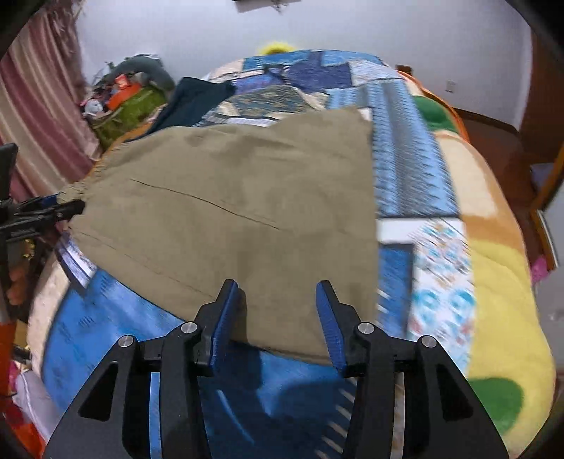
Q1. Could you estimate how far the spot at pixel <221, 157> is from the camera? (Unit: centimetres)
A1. About 19.0 centimetres.

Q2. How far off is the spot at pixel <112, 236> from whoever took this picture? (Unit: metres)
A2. About 0.132 metres.

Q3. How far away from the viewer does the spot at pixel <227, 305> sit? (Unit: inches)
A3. About 3.6 inches.

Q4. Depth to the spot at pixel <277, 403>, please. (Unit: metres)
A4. About 0.085 metres.

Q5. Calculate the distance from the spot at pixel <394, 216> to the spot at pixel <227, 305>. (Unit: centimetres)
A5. About 14.5 centimetres.

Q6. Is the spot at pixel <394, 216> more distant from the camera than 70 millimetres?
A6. Yes.

